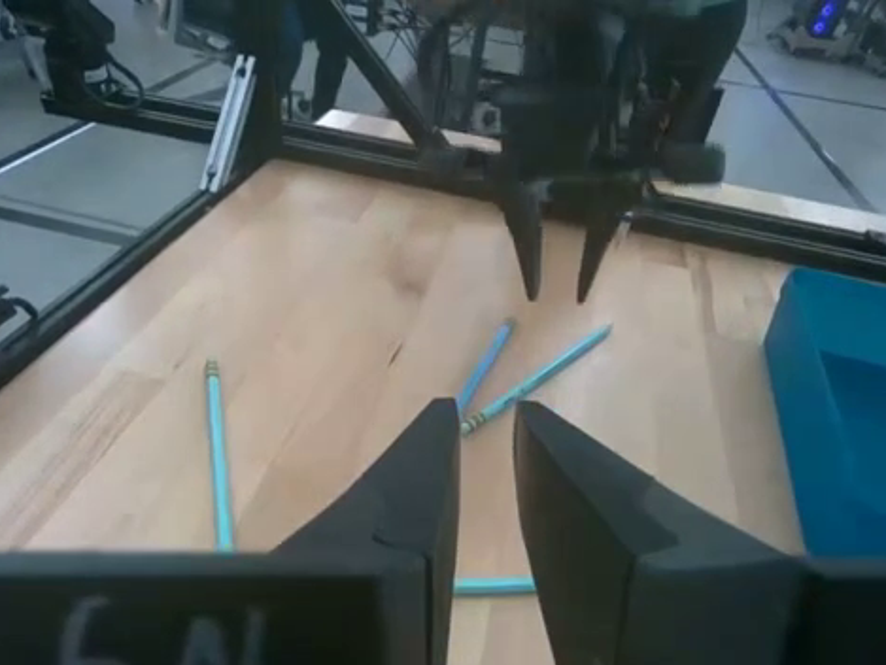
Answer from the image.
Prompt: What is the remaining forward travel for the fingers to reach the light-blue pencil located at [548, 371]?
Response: 32.2cm.

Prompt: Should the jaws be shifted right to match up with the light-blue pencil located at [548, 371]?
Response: yes

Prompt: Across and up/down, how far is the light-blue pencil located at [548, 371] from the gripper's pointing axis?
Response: Right 7.5cm and down 13.0cm.

